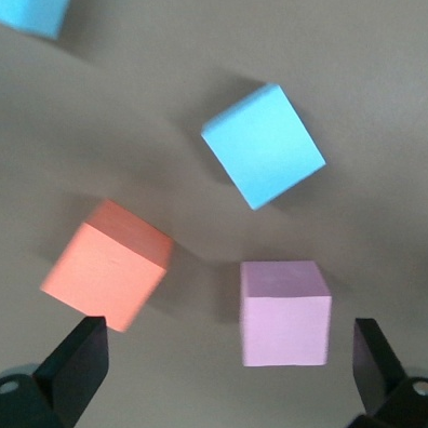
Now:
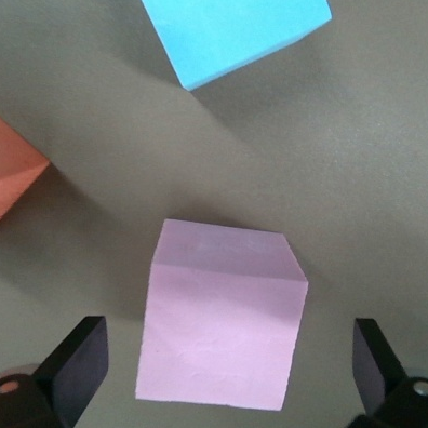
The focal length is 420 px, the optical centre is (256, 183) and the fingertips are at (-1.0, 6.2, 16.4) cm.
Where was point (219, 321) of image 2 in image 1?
[284, 323]
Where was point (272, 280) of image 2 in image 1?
[310, 298]
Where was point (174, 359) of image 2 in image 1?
[263, 344]
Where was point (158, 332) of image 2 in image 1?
[253, 331]
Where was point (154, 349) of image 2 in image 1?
[252, 340]
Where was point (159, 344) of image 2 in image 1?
[254, 337]
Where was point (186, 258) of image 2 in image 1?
[261, 290]
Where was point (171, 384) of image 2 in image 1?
[263, 357]
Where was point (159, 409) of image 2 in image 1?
[258, 369]
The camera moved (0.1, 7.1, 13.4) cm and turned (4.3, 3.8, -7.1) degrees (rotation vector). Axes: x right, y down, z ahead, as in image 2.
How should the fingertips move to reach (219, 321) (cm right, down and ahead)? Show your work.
In image 1: (284, 323)
Lens distortion: small
Corrected for the turn = (284, 323) rotated by (-4.3, -3.8, 7.1) degrees = (237, 360)
Parallax in y = 360 - 321 = 39 px
Pixels from centre = 360 - 183 = 177 px
Depth = (focal length * move down - pixels from centre * move ahead) / parallax = (420 * 7.1 - 177 * 13.4) / 39 = (2982 - 2371.8) / 39 = 610.2 / 39 = 15.6 cm
Right of the camera = (x - centre x) * depth / focal length = (219 - 256) * 15.6 / 420 = -1.4 cm
Down from the camera = (y - centre y) * depth / focal length = (321 - 183) * 15.6 / 420 = 5.1 cm
From the fingertips = (right, down, depth) - fingertips = (-1.4, 5.1, 15.6) - (-1.0, 6.2, 16.4) = (-0.4, -1.1, -0.8) cm
Between the fingers? maybe
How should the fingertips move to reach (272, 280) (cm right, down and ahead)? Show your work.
In image 1: (310, 298)
Lens distortion: small
Corrected for the turn = (310, 298) rotated by (-4.3, -3.8, 7.1) degrees = (266, 336)
Parallax in y = 336 - 280 = 56 px
Pixels from centre = 336 - 183 = 153 px
Depth = (focal length * move down - pixels from centre * move ahead) / parallax = (420 * 7.1 - 153 * 13.4) / 56 = (2982 - 2050.2) / 56 = 931.8 / 56 = 16.6 cm
Right of the camera = (x - centre x) * depth / focal length = (272 - 256) * 16.6 / 420 = 0.6 cm
Down from the camera = (y - centre y) * depth / focal length = (280 - 183) * 16.6 / 420 = 3.8 cm
From the fingertips = (right, down, depth) - fingertips = (0.6, 3.8, 16.6) - (-1.0, 6.2, 16.4) = (1.6, -2.4, 0.2) cm
Between the fingers? no
